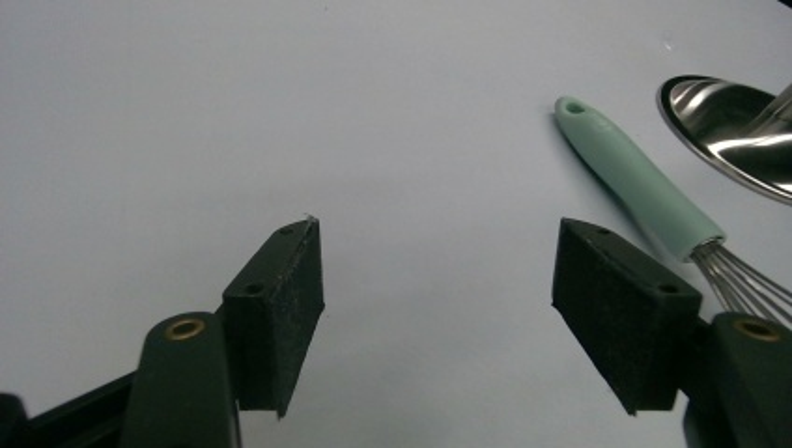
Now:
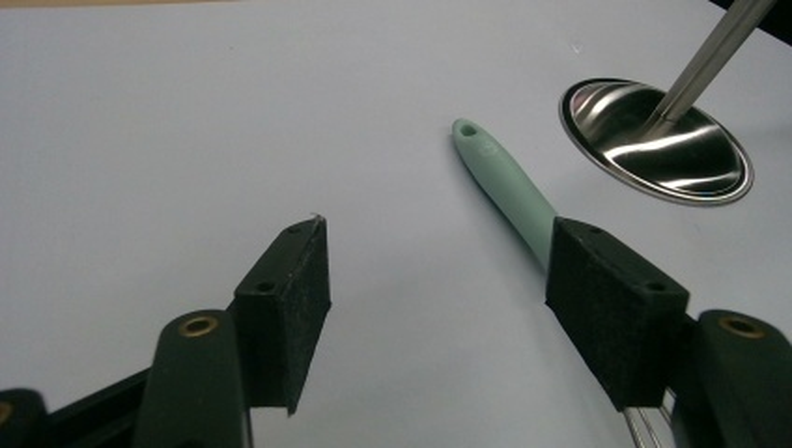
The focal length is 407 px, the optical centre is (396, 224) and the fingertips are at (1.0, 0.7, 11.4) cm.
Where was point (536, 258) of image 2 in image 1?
[648, 240]
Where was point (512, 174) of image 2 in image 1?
[628, 152]
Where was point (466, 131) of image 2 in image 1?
[572, 109]
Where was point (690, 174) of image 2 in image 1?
out of view
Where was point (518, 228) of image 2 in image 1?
[632, 209]
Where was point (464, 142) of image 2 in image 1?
[570, 120]
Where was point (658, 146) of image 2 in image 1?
[770, 143]
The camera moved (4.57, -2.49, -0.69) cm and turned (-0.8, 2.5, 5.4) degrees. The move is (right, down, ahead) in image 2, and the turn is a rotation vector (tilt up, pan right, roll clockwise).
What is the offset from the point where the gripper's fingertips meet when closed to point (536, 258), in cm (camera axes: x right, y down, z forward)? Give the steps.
Same point in image 1: (648, 240)
Lens distortion: small
Without the rotation = (648, 240) rotated by (0.8, -2.5, -5.4) degrees = (624, 212)
Disparity in x = 624 - 536 = 88 px
Pixels from centre = 624 - 396 = 228 px
Depth = (focal length · move right - pixels from centre · move ahead) / disparity = (407 · 4.57 - 228 · (-0.69)) / 88 = (1859.99 - (-157.32)) / 88 = 2017.31 / 88 = 22.9 cm
Right of the camera = (x - centre x) · depth / focal length = (536 - 396) · 22.9 / 407 = 7.9 cm
Down from the camera = (y - centre y) · depth / focal length = (258 - 224) · 22.9 / 407 = 1.9 cm
From the fingertips = (right, down, depth) - fingertips = (7.9, 1.9, 22.9) - (1.0, 0.7, 11.4) = (6.9, 1.2, 11.5) cm
Between the fingers? no
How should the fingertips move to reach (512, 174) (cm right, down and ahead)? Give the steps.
Same point in image 1: (628, 152)
Lens distortion: small
Without the rotation = (628, 152) rotated by (0.8, -2.5, -5.4) degrees = (598, 128)
Disparity in x = 598 - 512 = 86 px
Pixels from centre = 598 - 396 = 202 px
Depth = (focal length · move right - pixels from centre · move ahead) / disparity = (407 · 4.57 - 202 · (-0.69)) / 86 = (1859.99 - (-139.38)) / 86 = 1999.37 / 86 = 23.2 cm
Right of the camera = (x - centre x) · depth / focal length = (512 - 396) · 23.2 / 407 = 6.6 cm
Down from the camera = (y - centre y) · depth / focal length = (174 - 224) · 23.2 / 407 = -2.9 cm
From the fingertips = (right, down, depth) - fingertips = (6.6, -2.9, 23.2) - (1.0, 0.7, 11.4) = (5.6, -3.6, 11.8) cm
Between the fingers? no
